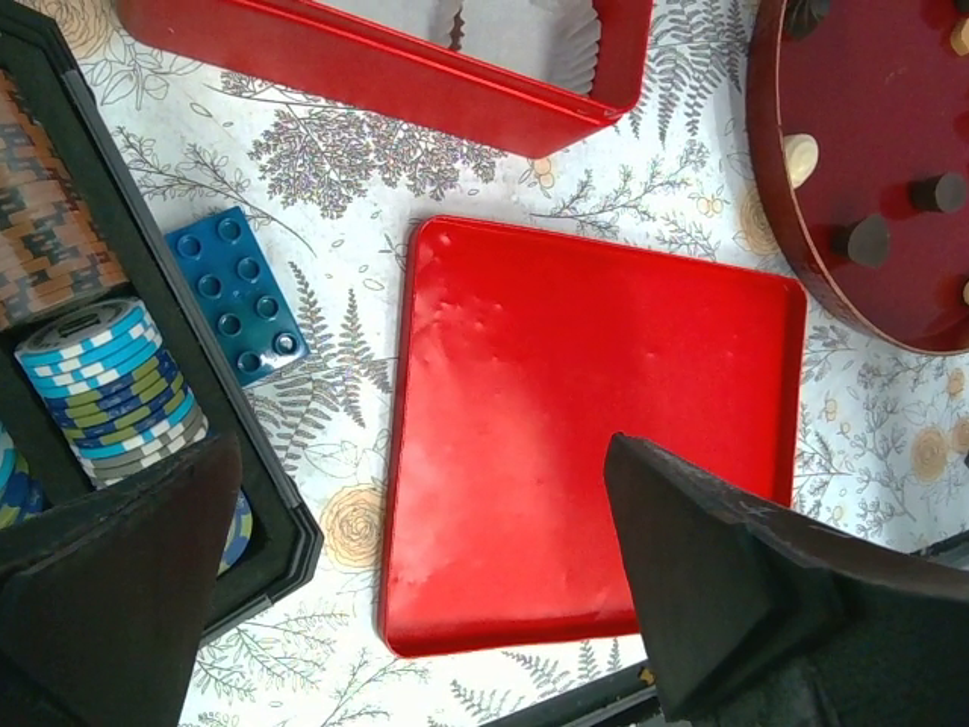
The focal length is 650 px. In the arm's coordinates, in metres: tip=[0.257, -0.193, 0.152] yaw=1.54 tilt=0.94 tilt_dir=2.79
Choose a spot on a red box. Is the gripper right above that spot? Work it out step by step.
Red box: at (285, 41)
Going straight down, the gripper lands at: (297, 413)
Offset right in the image ≈ -0.014 m
Offset up in the image ≈ 0.138 m
Image right, in the arm's axes = (cos(yaw), sin(yaw)) = (cos(1.54), sin(1.54)) = (0.031, 1.000)
Image up, in the arm's axes = (-sin(yaw), cos(yaw)) = (-1.000, 0.031)
Move = offset right * image right + offset up * image up = -0.014 * (0.031, 1.000) + 0.138 * (-1.000, 0.031) = (-0.138, -0.010) m
Goal = tip + move = (0.257, -0.193) + (-0.138, -0.010) = (0.119, -0.203) m
Distance to move = sqrt((-0.138)^2 + (-0.010)^2) = 0.138 m
Lined up (within 0.02 m)? 0.138 >= 0.02, so no
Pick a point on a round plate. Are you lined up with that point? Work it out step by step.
Round plate: at (869, 87)
Going straight down, the gripper lands at: (297, 413)
Offset right in the image ≈ 0.354 m
Offset up in the image ≈ 0.198 m
Image right, in the arm's axes = (cos(yaw), sin(yaw)) = (cos(1.54), sin(1.54)) = (0.031, 1.000)
Image up, in the arm's axes = (-sin(yaw), cos(yaw)) = (-1.000, 0.031)
Move = offset right * image right + offset up * image up = 0.354 * (0.031, 1.000) + 0.198 * (-1.000, 0.031) = (-0.187, 0.360) m
Goal = tip + move = (0.257, -0.193) + (-0.187, 0.360) = (0.070, 0.167) m
Distance to move = sqrt((-0.187)^2 + 0.360^2) = 0.406 m
Lined up (within 0.02 m)? 0.406 >= 0.02, so no
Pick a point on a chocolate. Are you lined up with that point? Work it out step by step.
Chocolate: at (860, 243)
Going straight down, the gripper lands at: (297, 413)
Offset right in the image ≈ 0.326 m
Offset up in the image ≈ 0.095 m
Image right, in the arm's axes = (cos(yaw), sin(yaw)) = (cos(1.54), sin(1.54)) = (0.031, 1.000)
Image up, in the arm's axes = (-sin(yaw), cos(yaw)) = (-1.000, 0.031)
Move = offset right * image right + offset up * image up = 0.326 * (0.031, 1.000) + 0.095 * (-1.000, 0.031) = (-0.085, 0.329) m
Goal = tip + move = (0.257, -0.193) + (-0.085, 0.329) = (0.172, 0.136) m
Distance to move = sqrt((-0.085)^2 + 0.329^2) = 0.340 m
Lined up (within 0.02 m)? 0.340 >= 0.02, so no
